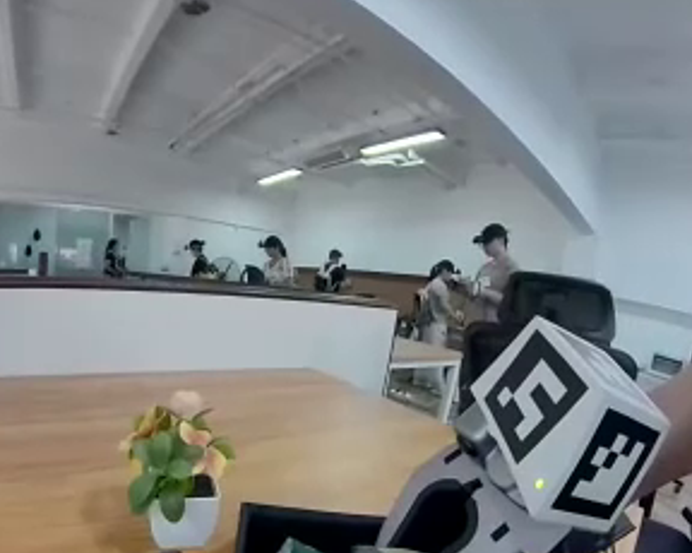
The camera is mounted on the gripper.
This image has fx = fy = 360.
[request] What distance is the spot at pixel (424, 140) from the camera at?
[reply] Estimated at 420.8 centimeters.
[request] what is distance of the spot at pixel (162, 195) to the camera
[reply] It's roughly 518.0 centimeters from the lens.
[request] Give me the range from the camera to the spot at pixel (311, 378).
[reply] 104.3 centimeters.
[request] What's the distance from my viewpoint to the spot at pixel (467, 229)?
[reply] Estimated at 487.8 centimeters.
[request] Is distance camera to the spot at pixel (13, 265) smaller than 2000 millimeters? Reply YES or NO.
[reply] NO
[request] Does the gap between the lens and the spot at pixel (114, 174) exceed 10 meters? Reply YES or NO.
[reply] NO
